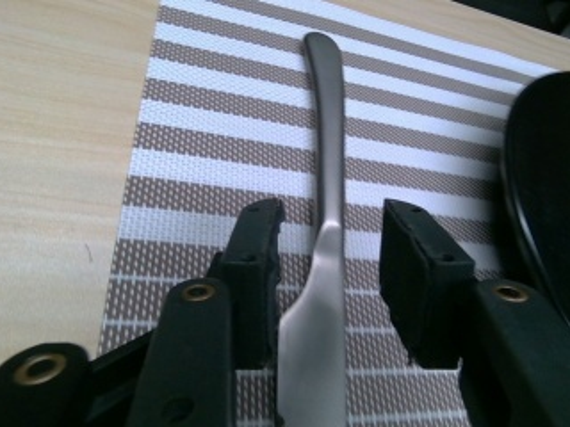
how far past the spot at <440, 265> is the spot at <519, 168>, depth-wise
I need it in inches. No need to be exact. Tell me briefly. Looks like 3 inches.
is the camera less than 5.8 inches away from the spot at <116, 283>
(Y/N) Y.
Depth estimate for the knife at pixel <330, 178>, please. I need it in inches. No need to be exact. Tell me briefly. 6 inches from the camera.
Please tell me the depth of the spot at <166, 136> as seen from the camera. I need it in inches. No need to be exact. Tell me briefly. About 5 inches from the camera.
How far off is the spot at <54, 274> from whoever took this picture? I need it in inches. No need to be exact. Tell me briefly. 4 inches or so.
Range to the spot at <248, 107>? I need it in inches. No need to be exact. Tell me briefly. Around 6 inches.
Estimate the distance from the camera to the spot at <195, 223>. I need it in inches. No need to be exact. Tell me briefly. 5 inches, roughly.
